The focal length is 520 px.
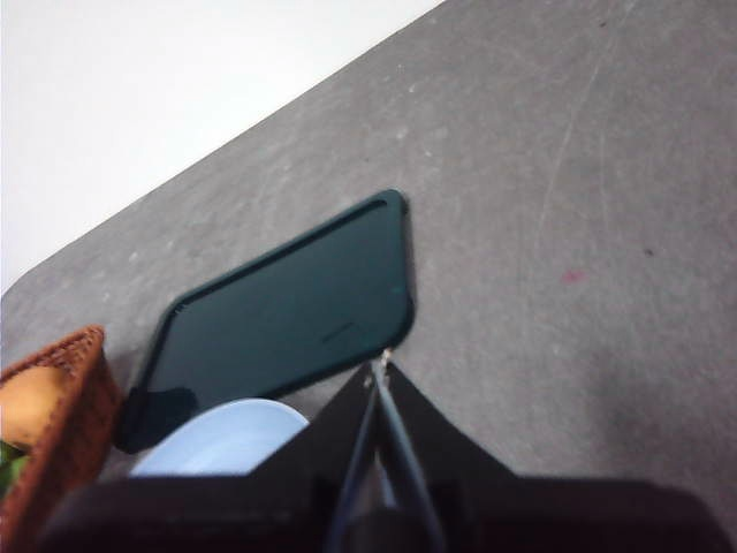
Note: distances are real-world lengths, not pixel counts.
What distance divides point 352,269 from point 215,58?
0.486 metres

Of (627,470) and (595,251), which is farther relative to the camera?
(595,251)

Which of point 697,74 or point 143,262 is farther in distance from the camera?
point 143,262

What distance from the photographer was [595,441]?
217mm

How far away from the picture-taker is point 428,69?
555mm

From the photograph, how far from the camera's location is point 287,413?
292 millimetres

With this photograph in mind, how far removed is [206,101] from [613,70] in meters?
0.572

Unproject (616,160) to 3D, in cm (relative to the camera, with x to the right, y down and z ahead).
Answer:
(14.4, -6.9, 31.4)

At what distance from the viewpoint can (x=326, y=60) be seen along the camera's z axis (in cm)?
71.6

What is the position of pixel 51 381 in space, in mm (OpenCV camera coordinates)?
(-254, 83, 406)

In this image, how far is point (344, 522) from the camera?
82 millimetres

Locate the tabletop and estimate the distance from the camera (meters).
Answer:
(553, 229), 0.306 meters

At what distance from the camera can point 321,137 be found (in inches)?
23.62

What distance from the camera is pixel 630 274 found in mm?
259

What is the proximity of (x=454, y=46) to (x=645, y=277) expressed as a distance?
395 mm

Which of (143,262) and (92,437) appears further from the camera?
(143,262)

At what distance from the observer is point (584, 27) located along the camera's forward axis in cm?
43.3

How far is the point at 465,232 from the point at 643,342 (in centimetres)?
14.3
